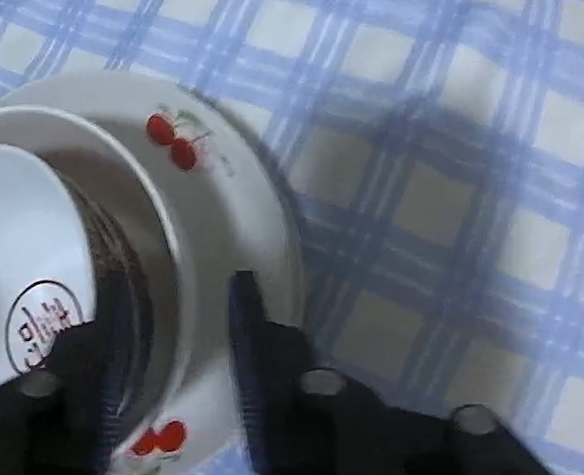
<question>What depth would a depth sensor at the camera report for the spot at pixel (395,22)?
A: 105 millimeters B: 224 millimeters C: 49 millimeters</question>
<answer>B</answer>
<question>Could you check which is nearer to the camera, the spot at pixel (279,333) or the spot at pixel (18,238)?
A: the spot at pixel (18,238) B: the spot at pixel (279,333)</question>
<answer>B</answer>
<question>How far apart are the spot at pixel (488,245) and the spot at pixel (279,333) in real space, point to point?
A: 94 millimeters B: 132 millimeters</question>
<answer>B</answer>
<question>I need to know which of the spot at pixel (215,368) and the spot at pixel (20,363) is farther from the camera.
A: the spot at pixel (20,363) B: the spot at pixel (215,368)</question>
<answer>B</answer>
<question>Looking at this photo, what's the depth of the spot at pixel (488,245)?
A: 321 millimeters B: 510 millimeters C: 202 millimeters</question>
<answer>C</answer>
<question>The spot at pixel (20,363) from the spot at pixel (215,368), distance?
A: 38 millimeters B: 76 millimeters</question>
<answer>B</answer>
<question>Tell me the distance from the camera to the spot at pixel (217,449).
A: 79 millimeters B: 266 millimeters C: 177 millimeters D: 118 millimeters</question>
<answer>C</answer>
